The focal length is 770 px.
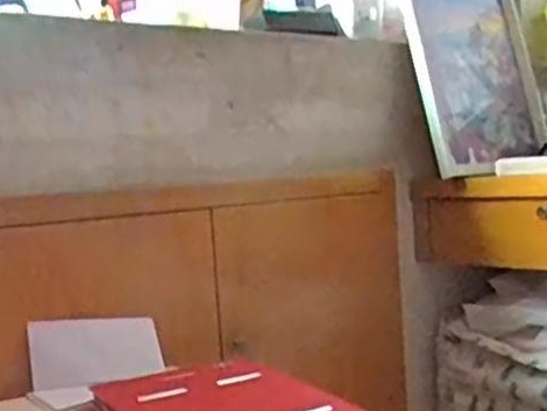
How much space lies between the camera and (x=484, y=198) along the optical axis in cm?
145.2

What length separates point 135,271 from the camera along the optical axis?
44.86 inches

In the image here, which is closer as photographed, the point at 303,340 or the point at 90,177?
the point at 90,177

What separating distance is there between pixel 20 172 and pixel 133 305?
0.849ft

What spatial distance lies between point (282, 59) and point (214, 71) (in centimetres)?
15.8

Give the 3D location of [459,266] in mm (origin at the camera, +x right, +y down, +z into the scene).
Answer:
(375, 123, 1575)

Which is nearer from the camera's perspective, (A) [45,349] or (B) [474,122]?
(A) [45,349]

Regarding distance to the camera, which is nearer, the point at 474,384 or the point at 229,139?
the point at 229,139

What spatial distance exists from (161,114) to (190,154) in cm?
8.2

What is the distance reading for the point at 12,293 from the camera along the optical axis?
991 mm

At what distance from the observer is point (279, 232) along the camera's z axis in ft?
4.470

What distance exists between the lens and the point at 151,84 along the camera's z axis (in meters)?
1.174

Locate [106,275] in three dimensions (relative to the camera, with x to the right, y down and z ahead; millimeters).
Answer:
(-244, 102, 1102)

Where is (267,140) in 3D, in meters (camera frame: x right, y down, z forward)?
(-0.012, -0.113, 1.334)

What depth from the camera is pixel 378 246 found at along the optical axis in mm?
1526

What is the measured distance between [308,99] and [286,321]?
1.319 feet

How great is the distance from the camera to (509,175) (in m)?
1.405

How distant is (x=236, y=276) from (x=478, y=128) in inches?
28.48

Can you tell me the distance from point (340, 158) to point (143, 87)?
430 millimetres

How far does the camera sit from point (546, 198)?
1.358 meters

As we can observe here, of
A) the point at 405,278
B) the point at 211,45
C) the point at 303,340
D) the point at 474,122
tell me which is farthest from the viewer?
the point at 474,122

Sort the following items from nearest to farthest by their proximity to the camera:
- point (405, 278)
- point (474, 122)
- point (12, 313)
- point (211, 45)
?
point (12, 313)
point (211, 45)
point (405, 278)
point (474, 122)

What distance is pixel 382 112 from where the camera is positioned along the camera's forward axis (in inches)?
58.07
